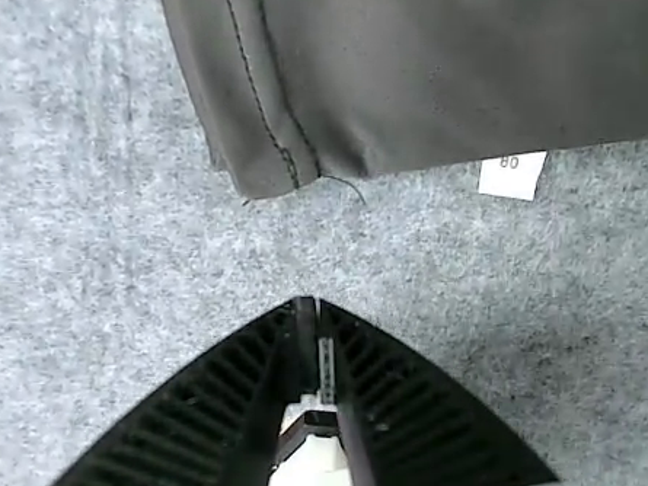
In the comparison between the spot at 591,93 and the spot at 444,383, the closer to the camera is the spot at 444,383.
The spot at 444,383 and the small white tag at 513,173 sit about 9 centimetres from each other.
The camera's distance to the spot at 48,373 is greater than its distance to the small white tag at 513,173 by 4 centimetres.
The spot at 602,106 has a depth from the camera of 17 centimetres.
